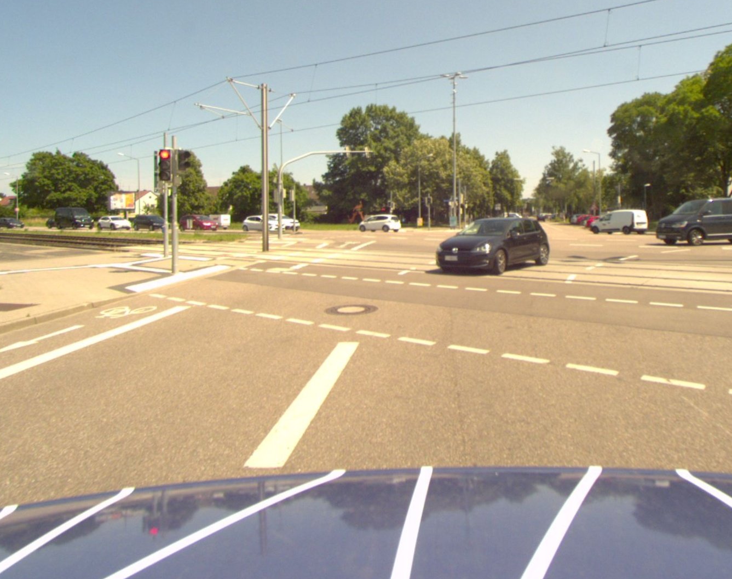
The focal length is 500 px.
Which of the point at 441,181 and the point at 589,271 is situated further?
the point at 441,181

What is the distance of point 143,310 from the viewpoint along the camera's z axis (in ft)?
31.7

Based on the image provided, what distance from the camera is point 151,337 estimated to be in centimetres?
767

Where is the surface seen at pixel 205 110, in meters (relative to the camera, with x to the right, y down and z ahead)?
(-6.12, -6.99, 19.51)

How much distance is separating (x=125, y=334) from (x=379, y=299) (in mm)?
4262

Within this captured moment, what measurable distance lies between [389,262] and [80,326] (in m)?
10.2

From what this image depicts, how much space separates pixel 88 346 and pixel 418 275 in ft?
26.4

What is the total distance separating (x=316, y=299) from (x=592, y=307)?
17.2ft

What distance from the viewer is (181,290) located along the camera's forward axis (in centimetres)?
1199

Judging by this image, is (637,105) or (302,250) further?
(637,105)

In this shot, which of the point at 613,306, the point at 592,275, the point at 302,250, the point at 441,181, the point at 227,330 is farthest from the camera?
the point at 441,181

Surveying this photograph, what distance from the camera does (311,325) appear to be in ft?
25.8

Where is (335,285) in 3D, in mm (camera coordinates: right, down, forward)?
(-615, -149, 11966)

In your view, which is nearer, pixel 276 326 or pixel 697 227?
pixel 276 326

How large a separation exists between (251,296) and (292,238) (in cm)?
2322

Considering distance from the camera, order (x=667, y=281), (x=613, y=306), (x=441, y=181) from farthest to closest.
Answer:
(x=441, y=181) > (x=667, y=281) > (x=613, y=306)

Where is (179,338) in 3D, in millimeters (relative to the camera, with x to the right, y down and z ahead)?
(-2513, 619, 7499)

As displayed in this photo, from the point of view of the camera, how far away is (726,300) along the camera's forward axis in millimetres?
8691

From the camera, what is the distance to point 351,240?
2953 cm

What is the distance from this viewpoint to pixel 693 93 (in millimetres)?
36320

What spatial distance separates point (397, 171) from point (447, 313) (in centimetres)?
5570

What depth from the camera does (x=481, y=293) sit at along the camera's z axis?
1022cm

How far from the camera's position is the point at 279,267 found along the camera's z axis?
16.5 metres
